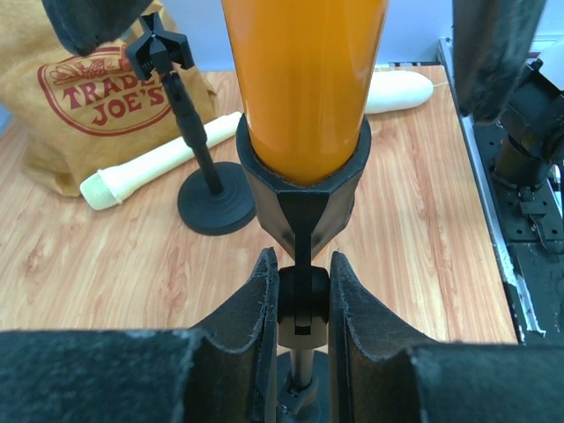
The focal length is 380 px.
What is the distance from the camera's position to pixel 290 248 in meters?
0.130

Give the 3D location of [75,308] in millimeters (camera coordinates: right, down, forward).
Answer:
(-232, 110, 444)

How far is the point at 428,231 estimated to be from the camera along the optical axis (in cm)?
44.7

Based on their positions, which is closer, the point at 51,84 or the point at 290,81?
the point at 290,81

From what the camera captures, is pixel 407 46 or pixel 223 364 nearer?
pixel 223 364

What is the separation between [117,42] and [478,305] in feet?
1.676

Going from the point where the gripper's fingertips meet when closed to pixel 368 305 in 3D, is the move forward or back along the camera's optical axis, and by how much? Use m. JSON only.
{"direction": "back", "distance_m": 0.057}

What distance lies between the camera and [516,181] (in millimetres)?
444

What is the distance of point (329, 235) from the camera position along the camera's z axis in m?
0.130

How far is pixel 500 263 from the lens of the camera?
1.352 feet

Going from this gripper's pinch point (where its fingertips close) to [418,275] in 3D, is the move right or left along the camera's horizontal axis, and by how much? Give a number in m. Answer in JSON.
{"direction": "right", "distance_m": 0.143}

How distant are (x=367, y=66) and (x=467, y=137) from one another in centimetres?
50.0

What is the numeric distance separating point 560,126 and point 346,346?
0.402 meters

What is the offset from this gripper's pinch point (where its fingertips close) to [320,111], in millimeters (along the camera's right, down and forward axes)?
(-1, -42, -59)

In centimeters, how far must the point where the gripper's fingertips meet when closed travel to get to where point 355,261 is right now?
30.0

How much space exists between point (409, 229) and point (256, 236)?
0.608 feet

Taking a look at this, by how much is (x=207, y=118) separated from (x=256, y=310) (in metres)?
0.521

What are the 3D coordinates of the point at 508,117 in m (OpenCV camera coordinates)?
(0.247, -0.103, 0.397)

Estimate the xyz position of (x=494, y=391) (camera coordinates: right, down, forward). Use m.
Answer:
(0.018, 0.015, 0.030)

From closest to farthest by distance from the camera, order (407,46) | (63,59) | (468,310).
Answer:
(468,310) < (63,59) < (407,46)

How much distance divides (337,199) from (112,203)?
0.455 metres

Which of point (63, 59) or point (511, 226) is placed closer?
point (511, 226)

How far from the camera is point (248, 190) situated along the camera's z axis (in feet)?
1.618

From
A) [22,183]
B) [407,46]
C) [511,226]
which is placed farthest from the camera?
[407,46]

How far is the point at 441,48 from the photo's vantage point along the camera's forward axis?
0.639 m

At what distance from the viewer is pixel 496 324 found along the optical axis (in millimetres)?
377

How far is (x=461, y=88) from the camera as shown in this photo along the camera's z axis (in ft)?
0.220
